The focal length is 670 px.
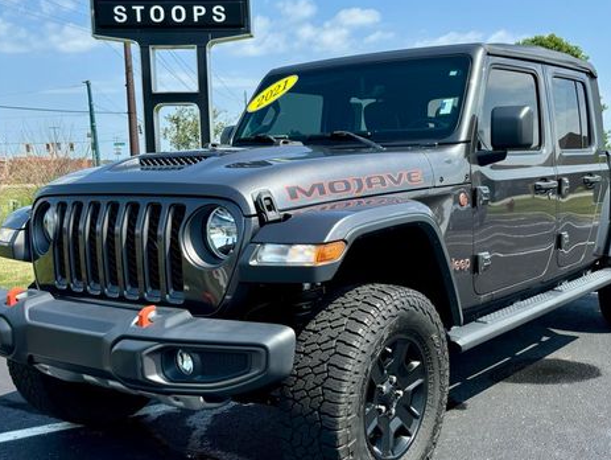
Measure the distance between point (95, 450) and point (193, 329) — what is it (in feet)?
5.20

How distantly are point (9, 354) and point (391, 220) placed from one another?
1726 mm

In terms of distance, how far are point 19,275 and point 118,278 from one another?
631cm

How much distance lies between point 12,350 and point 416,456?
1.80 m

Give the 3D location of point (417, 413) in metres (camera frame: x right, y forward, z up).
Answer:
(0.51, 3.02, -0.83)

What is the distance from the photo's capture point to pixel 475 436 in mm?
3536

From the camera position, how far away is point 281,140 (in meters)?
3.84

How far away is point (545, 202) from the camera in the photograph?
13.7 feet

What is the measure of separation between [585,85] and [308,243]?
366 cm

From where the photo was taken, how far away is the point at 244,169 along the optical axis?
280 cm

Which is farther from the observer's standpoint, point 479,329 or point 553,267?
point 553,267

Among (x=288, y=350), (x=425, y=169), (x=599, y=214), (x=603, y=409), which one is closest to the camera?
(x=288, y=350)

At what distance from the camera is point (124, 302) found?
112 inches

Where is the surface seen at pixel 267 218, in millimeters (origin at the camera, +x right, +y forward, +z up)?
(-147, 2599, 43)

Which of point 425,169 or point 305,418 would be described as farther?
point 425,169

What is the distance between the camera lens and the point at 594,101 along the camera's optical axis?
17.1 ft

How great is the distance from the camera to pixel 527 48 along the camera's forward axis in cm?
439

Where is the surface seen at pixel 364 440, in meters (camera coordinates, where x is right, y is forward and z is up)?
(0.24, 2.63, -0.83)

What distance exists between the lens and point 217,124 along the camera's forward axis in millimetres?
23907

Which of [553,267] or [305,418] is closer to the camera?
[305,418]

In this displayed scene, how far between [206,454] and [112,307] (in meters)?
1.10

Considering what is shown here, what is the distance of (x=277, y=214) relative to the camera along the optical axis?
263 cm

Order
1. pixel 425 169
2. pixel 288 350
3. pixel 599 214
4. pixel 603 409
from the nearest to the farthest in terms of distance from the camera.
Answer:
1. pixel 288 350
2. pixel 425 169
3. pixel 603 409
4. pixel 599 214
